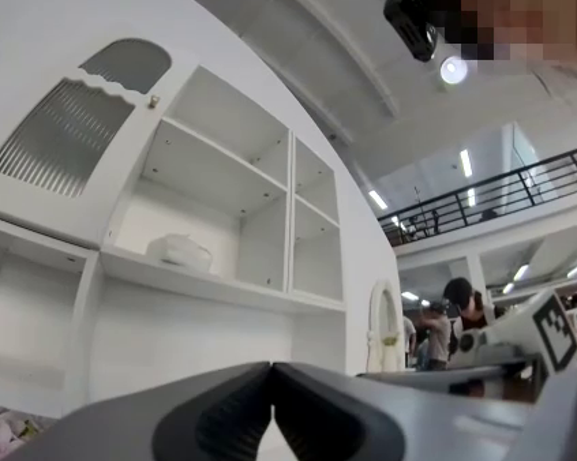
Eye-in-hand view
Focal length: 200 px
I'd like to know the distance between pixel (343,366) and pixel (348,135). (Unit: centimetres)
roughly 577.5 centimetres
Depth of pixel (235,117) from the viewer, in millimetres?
roughly 727 millimetres
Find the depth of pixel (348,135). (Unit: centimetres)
roughly 531.9 centimetres
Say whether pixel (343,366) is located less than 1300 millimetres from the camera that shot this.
yep
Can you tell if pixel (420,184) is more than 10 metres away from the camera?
nope
